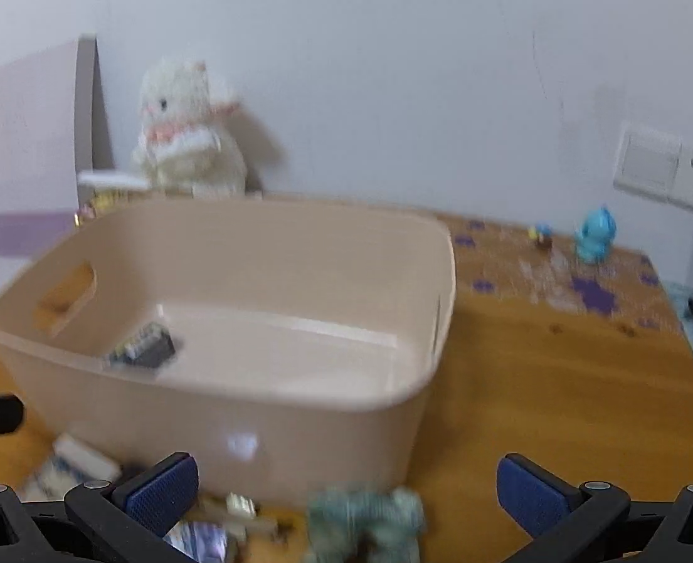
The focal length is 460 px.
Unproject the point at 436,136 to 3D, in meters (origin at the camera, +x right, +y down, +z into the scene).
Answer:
(0.117, -0.194, 0.595)

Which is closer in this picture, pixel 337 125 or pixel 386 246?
pixel 386 246

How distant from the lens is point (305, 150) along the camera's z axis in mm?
653

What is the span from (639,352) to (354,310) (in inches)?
11.09

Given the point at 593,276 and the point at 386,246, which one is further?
the point at 593,276

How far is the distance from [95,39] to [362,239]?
623mm

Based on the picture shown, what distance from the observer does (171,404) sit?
0.20 metres

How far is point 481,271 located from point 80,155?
2.067ft

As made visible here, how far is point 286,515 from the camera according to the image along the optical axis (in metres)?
0.26

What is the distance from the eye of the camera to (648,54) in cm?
45.3

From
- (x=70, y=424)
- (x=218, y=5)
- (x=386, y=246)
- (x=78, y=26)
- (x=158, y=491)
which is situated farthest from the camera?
(x=78, y=26)

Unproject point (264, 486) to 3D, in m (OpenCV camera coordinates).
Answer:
(-0.045, 0.111, 0.238)

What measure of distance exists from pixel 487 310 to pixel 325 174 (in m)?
0.33

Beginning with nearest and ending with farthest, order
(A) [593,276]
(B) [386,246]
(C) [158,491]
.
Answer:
(C) [158,491] → (B) [386,246] → (A) [593,276]

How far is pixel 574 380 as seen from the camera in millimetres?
361

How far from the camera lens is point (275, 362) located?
37.5 cm

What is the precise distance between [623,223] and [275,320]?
49.1 cm

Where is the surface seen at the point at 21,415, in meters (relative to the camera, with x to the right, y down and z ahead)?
(-0.154, 0.057, 0.175)

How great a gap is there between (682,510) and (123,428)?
258 millimetres

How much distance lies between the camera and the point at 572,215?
1.947 ft

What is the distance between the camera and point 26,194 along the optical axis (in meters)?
0.69

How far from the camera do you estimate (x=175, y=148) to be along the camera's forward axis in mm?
546

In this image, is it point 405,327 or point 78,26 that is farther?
point 78,26
